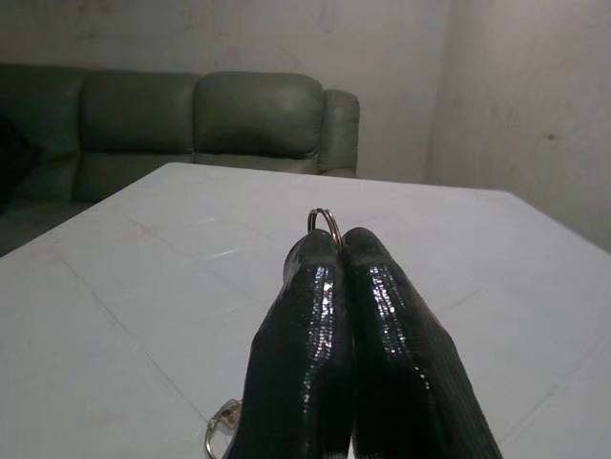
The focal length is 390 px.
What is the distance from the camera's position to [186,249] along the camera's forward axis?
18.41 inches

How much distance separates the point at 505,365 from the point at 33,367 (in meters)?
0.352

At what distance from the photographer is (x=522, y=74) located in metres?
0.964

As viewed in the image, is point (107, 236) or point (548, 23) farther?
point (548, 23)

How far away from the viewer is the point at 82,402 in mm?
250

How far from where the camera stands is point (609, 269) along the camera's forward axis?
0.495m

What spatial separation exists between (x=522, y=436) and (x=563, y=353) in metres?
0.118

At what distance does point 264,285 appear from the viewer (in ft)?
1.309

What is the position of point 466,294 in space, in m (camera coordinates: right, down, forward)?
(0.171, 0.073, 0.410)

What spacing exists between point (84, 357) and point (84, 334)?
0.098 feet

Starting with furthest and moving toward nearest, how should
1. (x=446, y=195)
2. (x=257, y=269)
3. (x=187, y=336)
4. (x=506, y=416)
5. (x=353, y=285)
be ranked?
(x=446, y=195) > (x=257, y=269) > (x=187, y=336) > (x=506, y=416) > (x=353, y=285)

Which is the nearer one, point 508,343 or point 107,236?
point 508,343

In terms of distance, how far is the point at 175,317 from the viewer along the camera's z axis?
0.340 meters

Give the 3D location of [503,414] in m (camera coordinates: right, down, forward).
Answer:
(0.133, 0.127, 0.259)

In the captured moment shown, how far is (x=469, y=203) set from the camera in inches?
31.23

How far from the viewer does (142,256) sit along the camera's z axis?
1.453ft

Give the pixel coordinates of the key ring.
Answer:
(327, 217)

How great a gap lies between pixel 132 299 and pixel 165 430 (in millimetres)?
160
